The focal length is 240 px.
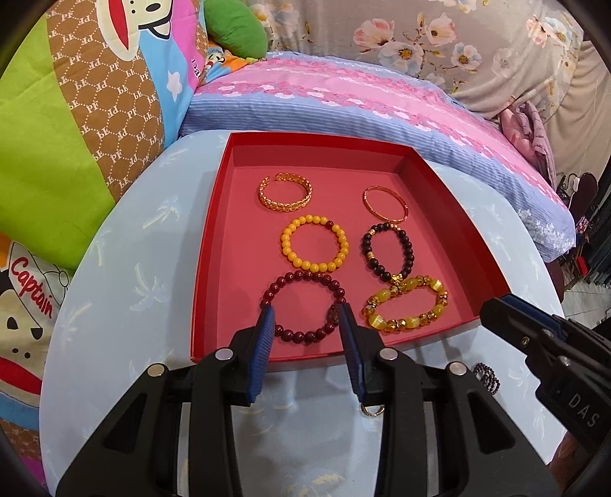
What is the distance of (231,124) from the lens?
1.263 feet

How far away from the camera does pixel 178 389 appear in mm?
64

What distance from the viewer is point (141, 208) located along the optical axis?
0.714ft

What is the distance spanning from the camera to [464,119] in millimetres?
662

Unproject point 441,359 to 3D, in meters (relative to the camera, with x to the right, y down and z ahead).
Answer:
(0.113, 0.092, 0.156)

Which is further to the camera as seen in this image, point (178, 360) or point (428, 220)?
point (428, 220)

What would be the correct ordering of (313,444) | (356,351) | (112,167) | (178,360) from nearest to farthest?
1. (356,351)
2. (313,444)
3. (178,360)
4. (112,167)

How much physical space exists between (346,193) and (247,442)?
0.853 ft

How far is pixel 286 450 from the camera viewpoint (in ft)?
0.359

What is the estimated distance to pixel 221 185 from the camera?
0.197 m

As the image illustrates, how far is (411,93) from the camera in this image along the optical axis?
683mm

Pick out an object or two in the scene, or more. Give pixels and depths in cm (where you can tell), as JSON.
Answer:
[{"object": "dark red bracelet", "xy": [304, 308]}, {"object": "red tray", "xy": [214, 245], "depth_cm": 17.1}]

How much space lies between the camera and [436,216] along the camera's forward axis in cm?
24.4

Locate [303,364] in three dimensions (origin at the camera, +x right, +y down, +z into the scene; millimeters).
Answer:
(-1, 66, 121)

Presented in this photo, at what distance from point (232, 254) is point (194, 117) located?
0.352 meters

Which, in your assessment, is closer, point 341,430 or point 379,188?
point 341,430

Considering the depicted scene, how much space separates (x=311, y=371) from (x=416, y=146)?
43.0cm

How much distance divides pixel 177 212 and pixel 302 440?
23.5cm
